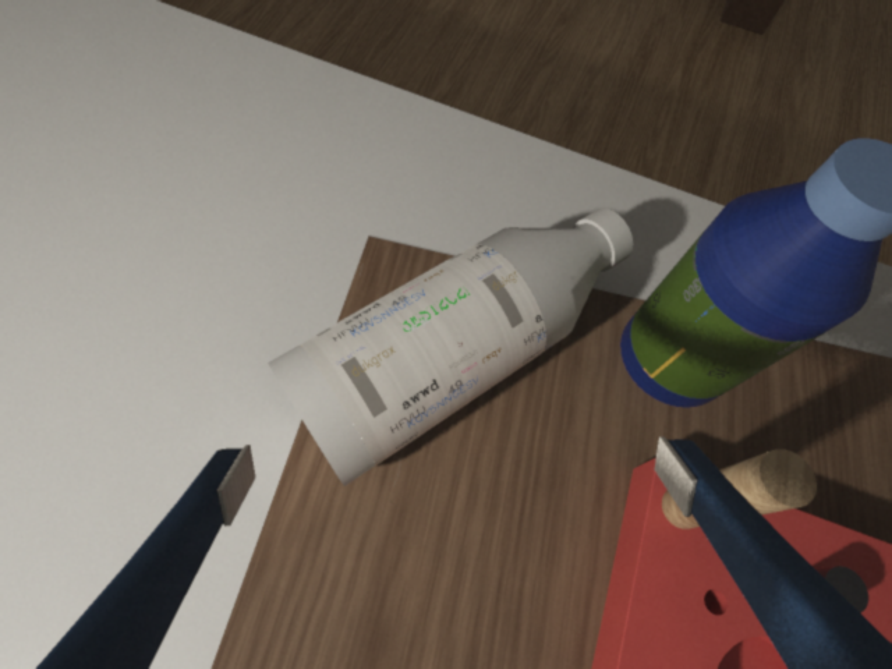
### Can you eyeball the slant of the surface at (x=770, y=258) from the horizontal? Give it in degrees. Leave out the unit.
58

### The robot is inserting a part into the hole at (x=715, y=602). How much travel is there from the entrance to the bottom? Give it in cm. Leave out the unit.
1.2

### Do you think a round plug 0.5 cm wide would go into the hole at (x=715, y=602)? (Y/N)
Y

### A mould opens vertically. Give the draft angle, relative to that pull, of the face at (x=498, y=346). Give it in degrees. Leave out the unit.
42

